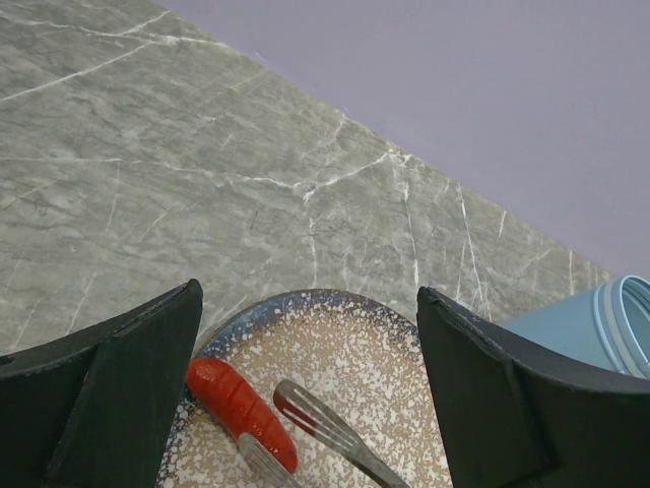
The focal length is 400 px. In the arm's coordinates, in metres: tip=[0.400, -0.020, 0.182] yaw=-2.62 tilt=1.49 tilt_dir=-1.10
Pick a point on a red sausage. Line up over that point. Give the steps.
Red sausage: at (215, 383)
Spot straight below the gripper: (207, 380)
Gap right in the picture: about 0.005 m
Gap up in the picture: about -0.002 m
Picture right, in the arm's axes = (cos(yaw), sin(yaw)) = (cos(-2.62), sin(-2.62)) = (-0.867, -0.498)
Picture up, in the arm's axes = (-sin(yaw), cos(yaw)) = (0.498, -0.867)
Move = gap right * picture right + gap up * picture up = 0.005 * (-0.867, -0.498) + (-0.002) * (0.498, -0.867) = (-0.005, -0.001) m
Target = tip + move = (0.400, -0.020) + (-0.005, -0.001) = (0.395, -0.021) m
Distance to move = sqrt((-0.005)^2 + (-0.001)^2) = 0.005 m
Already lined up (within 0.02 m)? 0.005 < 0.02, so yes
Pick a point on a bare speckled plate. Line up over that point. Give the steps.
Bare speckled plate: at (350, 350)
Spot straight below the gripper: (207, 380)
Gap right in the picture: about 0.119 m
Gap up in the picture: about 0.047 m
Picture right, in the arm's axes = (cos(yaw), sin(yaw)) = (cos(-2.62), sin(-2.62)) = (-0.867, -0.498)
Picture up, in the arm's axes = (-sin(yaw), cos(yaw)) = (0.498, -0.867)
Move = gap right * picture right + gap up * picture up = 0.119 * (-0.867, -0.498) + 0.047 * (0.498, -0.867) = (-0.080, -0.100) m
Target = tip + move = (0.400, -0.020) + (-0.080, -0.100) = (0.320, -0.120) m
Distance to move = sqrt((-0.080)^2 + (-0.100)^2) = 0.128 m
Already lined up (within 0.02 m)? 0.128 >= 0.02, so no
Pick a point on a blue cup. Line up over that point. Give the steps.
Blue cup: at (599, 325)
Spot straight below the gripper: (207, 380)
Gap right in the picture: about 0.266 m
Gap up in the picture: about 0.054 m
Picture right, in the arm's axes = (cos(yaw), sin(yaw)) = (cos(-2.62), sin(-2.62)) = (-0.867, -0.498)
Picture up, in the arm's axes = (-sin(yaw), cos(yaw)) = (0.498, -0.867)
Move = gap right * picture right + gap up * picture up = 0.266 * (-0.867, -0.498) + 0.054 * (0.498, -0.867) = (-0.204, -0.179) m
Target = tip + move = (0.400, -0.020) + (-0.204, -0.179) = (0.196, -0.199) m
Distance to move = sqrt((-0.204)^2 + (-0.179)^2) = 0.271 m
Already lined up (within 0.02 m)? 0.271 >= 0.02, so no
